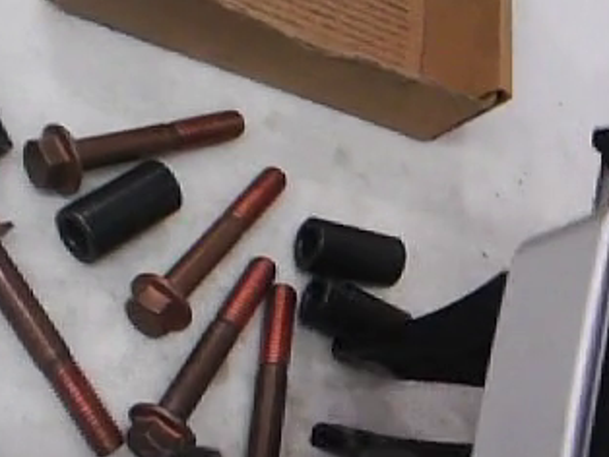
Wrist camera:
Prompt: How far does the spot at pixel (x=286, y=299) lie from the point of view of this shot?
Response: 294mm

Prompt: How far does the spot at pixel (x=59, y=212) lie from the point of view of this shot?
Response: 263mm

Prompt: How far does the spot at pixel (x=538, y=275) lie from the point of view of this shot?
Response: 169mm

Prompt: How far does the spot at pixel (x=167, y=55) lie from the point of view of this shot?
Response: 309mm

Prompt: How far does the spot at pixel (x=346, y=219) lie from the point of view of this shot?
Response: 325mm

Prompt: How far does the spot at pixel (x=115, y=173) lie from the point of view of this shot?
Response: 285mm

